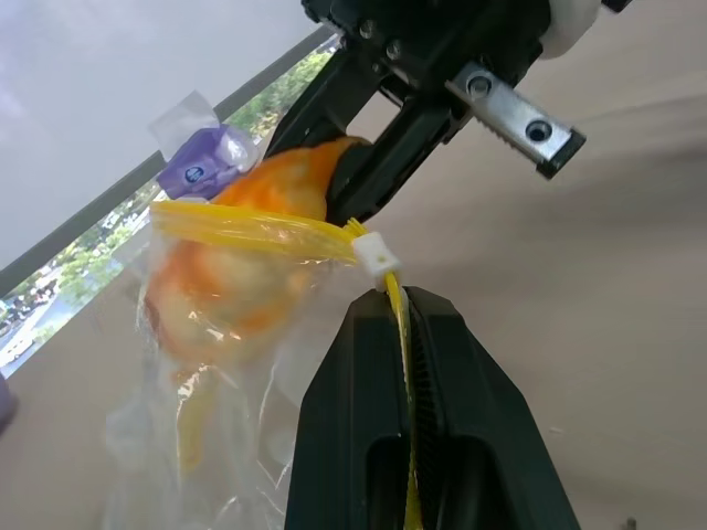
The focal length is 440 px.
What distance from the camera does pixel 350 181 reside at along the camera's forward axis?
0.13m

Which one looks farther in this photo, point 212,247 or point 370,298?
point 212,247

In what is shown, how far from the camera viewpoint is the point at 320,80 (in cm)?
14.8

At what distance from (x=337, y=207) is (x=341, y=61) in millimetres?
51

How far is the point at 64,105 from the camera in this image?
0.62 meters

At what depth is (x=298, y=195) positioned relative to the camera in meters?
0.13

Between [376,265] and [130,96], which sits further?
[130,96]

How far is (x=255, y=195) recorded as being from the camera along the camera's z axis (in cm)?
13.0

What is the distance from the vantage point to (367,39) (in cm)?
13.1

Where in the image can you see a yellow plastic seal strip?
(254,226)

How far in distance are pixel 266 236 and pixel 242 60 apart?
0.79 meters

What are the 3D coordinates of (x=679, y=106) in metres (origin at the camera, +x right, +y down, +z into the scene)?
(0.162, -0.081, 0.214)

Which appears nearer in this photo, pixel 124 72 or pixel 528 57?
pixel 528 57

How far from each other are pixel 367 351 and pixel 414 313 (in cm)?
1.5

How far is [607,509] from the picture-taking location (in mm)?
115

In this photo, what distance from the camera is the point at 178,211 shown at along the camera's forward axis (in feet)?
0.39

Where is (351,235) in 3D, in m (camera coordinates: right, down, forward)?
(0.000, -0.008, 0.106)

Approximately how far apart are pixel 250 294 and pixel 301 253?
20 mm

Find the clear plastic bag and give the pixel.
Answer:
(188, 363)
